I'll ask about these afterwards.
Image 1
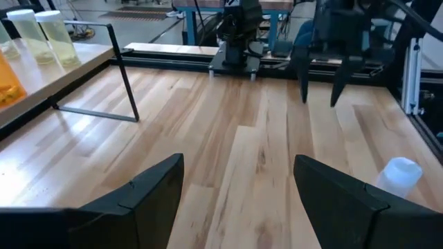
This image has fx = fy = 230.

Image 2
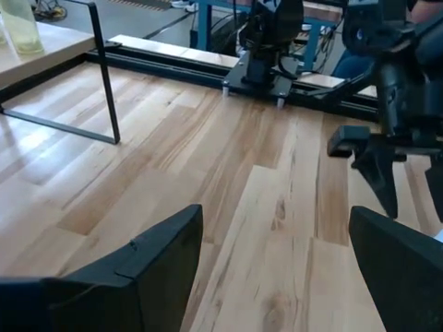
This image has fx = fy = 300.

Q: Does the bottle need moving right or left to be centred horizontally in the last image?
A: right
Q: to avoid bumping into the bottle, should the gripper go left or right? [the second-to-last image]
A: left
